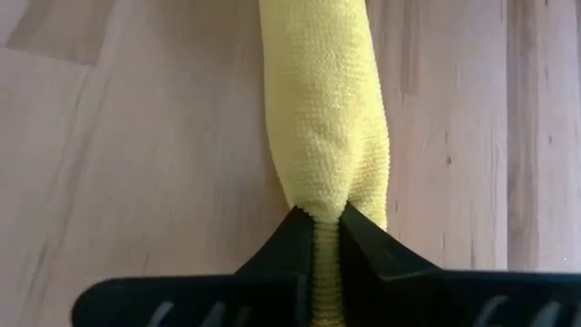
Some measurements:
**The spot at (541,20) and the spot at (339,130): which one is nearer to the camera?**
The spot at (339,130).

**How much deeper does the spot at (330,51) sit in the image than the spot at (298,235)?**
2.6 centimeters.

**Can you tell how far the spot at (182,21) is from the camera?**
10.8 centimeters.

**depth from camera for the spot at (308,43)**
10.2 centimeters.

